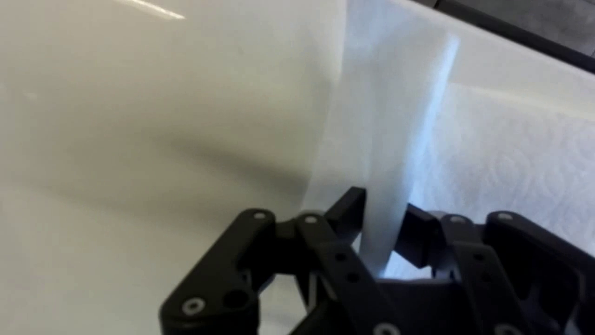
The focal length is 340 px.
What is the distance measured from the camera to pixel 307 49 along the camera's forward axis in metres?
0.164

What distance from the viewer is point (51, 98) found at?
18.0 centimetres

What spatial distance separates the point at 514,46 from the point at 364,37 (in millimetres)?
70

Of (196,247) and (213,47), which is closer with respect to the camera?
(213,47)

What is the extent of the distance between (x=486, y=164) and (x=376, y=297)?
13.9 centimetres

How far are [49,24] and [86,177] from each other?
0.273 feet

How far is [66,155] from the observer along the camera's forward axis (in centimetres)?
19.5

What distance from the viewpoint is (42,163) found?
0.648 feet

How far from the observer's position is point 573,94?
0.168 meters

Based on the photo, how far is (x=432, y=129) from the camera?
17.9cm

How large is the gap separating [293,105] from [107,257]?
6.43 inches

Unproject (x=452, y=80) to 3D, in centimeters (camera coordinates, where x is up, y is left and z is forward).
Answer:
(4.3, -7.5, 16.7)

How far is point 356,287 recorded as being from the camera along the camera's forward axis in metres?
0.083

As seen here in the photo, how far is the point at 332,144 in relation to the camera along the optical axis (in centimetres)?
18.3

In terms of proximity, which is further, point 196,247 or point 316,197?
point 196,247

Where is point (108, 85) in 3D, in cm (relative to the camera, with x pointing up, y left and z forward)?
(4.3, 9.9, 17.5)

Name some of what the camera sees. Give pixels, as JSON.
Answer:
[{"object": "paper", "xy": [385, 177]}]
